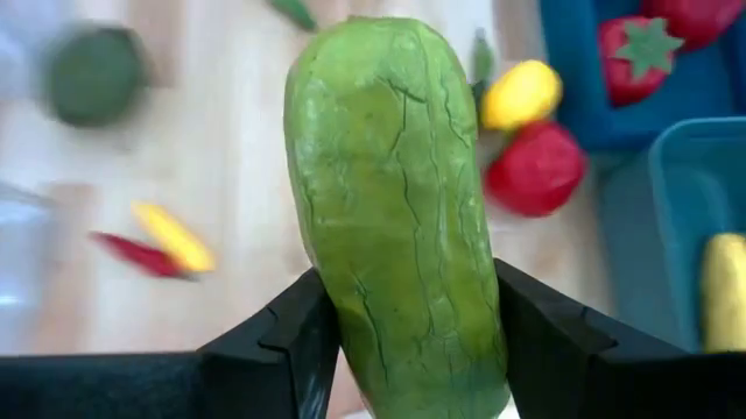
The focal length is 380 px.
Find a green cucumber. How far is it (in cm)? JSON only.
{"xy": [381, 115], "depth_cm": 7.3}
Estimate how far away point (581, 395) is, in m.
0.06
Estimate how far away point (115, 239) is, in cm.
25.8
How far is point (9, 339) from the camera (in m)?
0.25
